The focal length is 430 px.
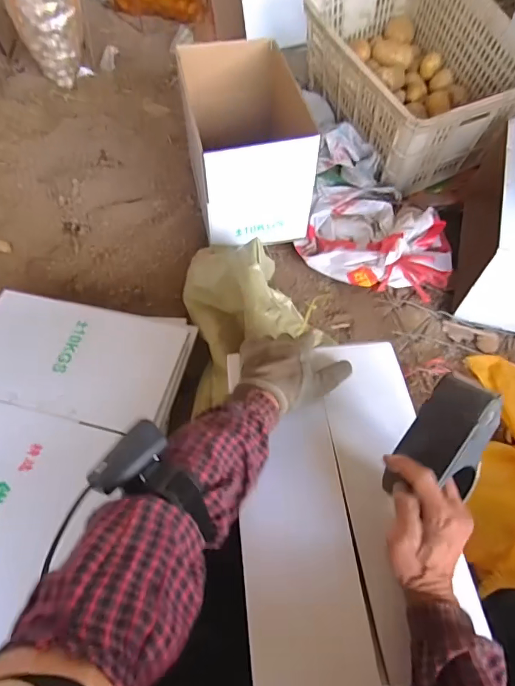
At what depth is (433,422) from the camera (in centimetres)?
45.3

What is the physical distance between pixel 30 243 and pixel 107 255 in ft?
0.67

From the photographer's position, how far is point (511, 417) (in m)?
0.86

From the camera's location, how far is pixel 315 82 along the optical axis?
1.29 metres

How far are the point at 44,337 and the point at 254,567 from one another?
61.9 centimetres

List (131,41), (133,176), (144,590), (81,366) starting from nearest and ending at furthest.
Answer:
(144,590)
(81,366)
(133,176)
(131,41)

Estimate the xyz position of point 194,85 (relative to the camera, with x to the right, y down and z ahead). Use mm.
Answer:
(-156, -632, 1063)

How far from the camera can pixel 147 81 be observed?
154.5cm

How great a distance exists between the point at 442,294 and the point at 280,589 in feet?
2.68

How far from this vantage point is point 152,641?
270 mm

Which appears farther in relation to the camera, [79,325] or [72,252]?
[72,252]

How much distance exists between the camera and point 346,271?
1.03 meters

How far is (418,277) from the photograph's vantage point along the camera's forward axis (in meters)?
1.00

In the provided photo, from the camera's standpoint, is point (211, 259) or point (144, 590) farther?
point (211, 259)

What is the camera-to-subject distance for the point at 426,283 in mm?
1033

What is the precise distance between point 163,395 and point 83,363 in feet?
0.57

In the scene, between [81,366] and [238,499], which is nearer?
[238,499]

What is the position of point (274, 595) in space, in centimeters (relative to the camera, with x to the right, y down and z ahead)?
(1.8, 27.2, 46.7)

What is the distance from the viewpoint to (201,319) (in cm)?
93.7

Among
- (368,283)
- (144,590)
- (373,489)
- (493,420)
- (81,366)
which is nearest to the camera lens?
(144,590)

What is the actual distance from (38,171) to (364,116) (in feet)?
2.98

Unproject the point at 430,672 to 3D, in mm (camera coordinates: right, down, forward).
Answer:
(146, 278, 365)

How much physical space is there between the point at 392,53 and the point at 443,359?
0.90 meters
